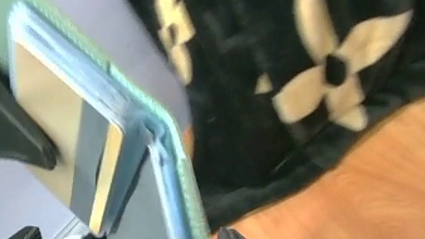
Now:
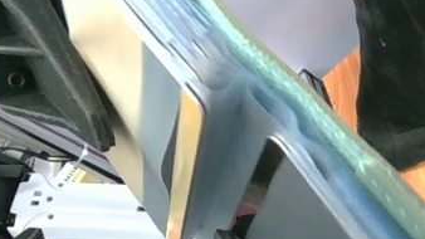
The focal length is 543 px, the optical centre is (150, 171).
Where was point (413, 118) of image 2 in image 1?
[236, 180]
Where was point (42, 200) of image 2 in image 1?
out of view
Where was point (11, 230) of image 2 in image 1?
out of view
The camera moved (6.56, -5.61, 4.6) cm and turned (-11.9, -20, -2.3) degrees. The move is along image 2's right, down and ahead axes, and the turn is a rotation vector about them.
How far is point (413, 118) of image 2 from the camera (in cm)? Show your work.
Same point in image 1: (236, 180)
Lens distortion: small
With the camera's turn undone = (236, 180) rotated by (11.9, 20, 2.3) degrees = (458, 67)
Disparity in y = 67 − 118 = -51 px
Pixels from centre = 67 − 171 = -104 px
Depth = (focal length × move down − pixels from centre × move ahead) ÷ disparity = (543 × (-5.61) − (-104) × 4.6) ÷ (-51) = (-3046.23 − (-478.4)) ÷ (-51) = -2567.83 ÷ (-51) = 50.3 cm
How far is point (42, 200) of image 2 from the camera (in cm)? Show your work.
Same point in image 1: out of view, so can't triangulate
Depth ≈ 50.6 cm
